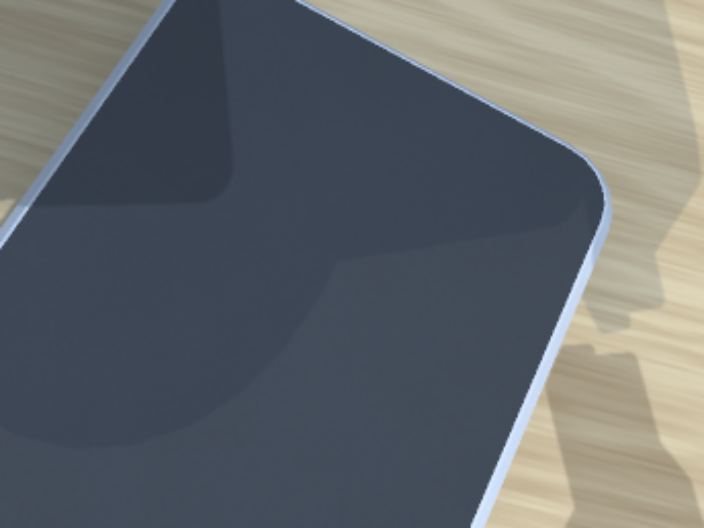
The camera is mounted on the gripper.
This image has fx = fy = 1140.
Compute the depth of the phone near (222, 379) in camera coordinates. Answer in inches. Roughly is fine.
I'd say 6 inches.

Compute the depth of the point at (469, 246) in camera coordinates. Answer in inches. Roughly is fine.
I'd say 6 inches.

Compute the depth of the point at (275, 224) in camera coordinates. Answer in inches. Roughly is fine.
I'd say 6 inches.

Compute the depth of the point at (318, 332) in camera coordinates. Answer in inches. Roughly is fine.
I'd say 6 inches.

Compute the depth of the point at (336, 410) in camera coordinates. Answer in inches. Roughly is fine.
I'd say 6 inches.

Compute the depth of the point at (279, 424) in camera coordinates. Answer in inches. Roughly is fine.
I'd say 6 inches.

distance camera the point at (142, 211)
Answer in inches. Roughly is fine.
6 inches, roughly.

